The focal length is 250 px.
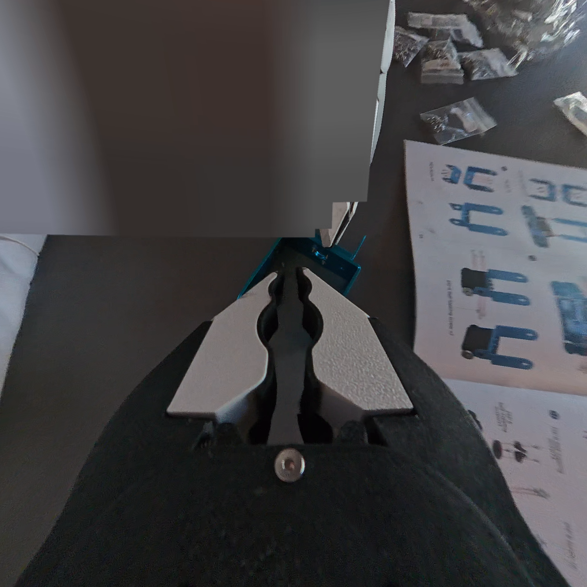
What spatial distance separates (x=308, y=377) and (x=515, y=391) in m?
0.177

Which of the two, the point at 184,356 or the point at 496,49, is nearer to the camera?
the point at 184,356

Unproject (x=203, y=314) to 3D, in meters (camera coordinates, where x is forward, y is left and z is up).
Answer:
(0.166, 0.061, -0.014)

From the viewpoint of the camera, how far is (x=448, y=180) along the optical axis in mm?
216

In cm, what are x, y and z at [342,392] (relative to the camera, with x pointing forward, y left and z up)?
(6.8, -1.4, -2.8)

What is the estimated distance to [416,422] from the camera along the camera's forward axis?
6.2cm

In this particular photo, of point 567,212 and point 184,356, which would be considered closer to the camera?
point 184,356

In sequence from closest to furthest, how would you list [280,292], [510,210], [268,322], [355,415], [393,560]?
[393,560], [355,415], [268,322], [280,292], [510,210]

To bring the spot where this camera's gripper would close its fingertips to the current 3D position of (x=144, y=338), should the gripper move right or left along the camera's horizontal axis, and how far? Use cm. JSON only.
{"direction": "left", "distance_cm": 9.4}

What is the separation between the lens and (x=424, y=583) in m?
0.037

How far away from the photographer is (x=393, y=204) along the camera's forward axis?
20.6 cm

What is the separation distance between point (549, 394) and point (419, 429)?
182 mm

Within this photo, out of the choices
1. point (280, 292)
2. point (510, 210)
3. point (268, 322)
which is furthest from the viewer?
point (510, 210)

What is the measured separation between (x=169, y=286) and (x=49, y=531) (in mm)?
141

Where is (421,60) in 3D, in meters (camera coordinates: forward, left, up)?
(0.258, -0.134, 0.244)

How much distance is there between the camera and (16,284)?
0.493 feet

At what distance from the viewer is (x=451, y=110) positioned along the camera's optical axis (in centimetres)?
24.1

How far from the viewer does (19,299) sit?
15.3 cm

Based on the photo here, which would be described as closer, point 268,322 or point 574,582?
point 268,322

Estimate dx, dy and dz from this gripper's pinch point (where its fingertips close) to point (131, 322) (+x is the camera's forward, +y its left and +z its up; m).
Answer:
(0.008, 0.104, -0.032)

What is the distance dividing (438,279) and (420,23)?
0.303 m

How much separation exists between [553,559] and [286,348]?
0.192m

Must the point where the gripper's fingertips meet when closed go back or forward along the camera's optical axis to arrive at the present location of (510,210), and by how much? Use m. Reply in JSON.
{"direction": "forward", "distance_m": 0.056}

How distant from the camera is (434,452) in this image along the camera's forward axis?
0.183 ft

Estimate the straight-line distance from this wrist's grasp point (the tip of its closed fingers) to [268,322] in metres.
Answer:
0.057

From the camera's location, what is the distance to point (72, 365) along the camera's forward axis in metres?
0.150

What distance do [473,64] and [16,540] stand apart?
0.514 meters
